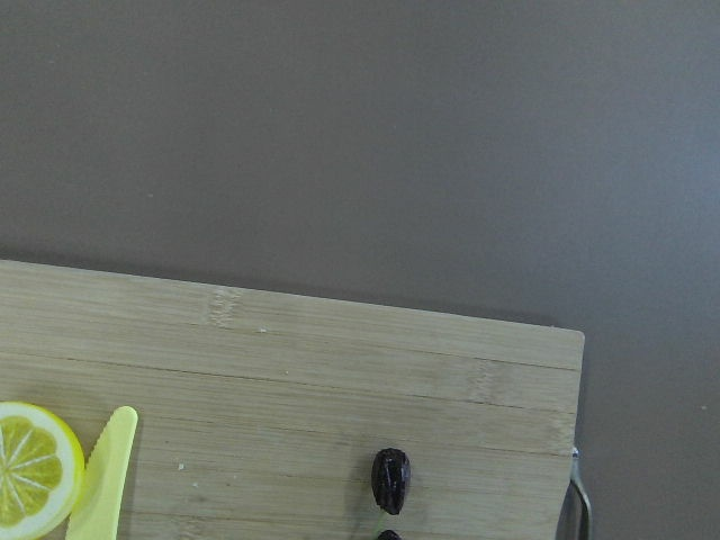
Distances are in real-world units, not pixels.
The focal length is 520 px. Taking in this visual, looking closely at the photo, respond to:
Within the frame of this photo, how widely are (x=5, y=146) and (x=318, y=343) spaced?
0.18m

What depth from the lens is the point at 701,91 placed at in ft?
0.99

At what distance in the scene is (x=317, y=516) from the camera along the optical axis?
252 millimetres

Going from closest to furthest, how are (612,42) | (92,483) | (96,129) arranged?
(92,483)
(96,129)
(612,42)

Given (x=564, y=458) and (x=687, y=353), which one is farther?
(x=687, y=353)

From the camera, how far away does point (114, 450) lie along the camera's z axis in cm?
23.7

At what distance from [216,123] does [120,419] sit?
0.493ft

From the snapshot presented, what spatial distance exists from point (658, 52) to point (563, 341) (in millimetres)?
176

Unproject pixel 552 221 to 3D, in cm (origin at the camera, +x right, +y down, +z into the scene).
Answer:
(10.6, -2.9, 28.9)

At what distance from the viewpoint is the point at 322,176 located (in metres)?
0.27

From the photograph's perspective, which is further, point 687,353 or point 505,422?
point 687,353

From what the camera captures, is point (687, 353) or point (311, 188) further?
point (687, 353)

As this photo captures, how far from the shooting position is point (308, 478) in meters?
0.25

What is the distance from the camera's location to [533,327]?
0.27 m

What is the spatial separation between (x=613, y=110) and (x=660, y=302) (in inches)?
4.38

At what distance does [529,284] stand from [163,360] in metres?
0.19

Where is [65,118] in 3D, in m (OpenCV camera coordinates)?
(-0.145, -0.076, 0.257)

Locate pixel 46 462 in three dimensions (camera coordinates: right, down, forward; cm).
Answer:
(-13.4, 8.1, 22.2)

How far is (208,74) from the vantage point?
266 millimetres

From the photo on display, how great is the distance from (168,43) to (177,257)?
108 mm

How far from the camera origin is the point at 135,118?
262mm

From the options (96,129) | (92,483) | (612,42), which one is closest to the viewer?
(92,483)

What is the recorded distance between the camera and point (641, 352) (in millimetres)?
294
